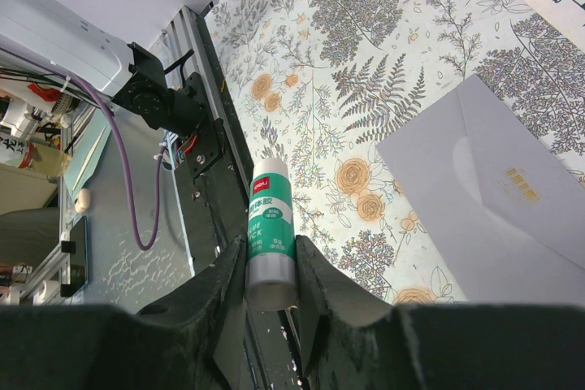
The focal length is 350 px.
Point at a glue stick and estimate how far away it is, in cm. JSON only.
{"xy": [271, 282], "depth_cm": 11.9}
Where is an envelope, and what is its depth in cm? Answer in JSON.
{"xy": [520, 227], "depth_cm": 26.9}
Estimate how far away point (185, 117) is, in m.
0.54
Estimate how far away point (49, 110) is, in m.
1.00
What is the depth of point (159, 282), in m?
0.55
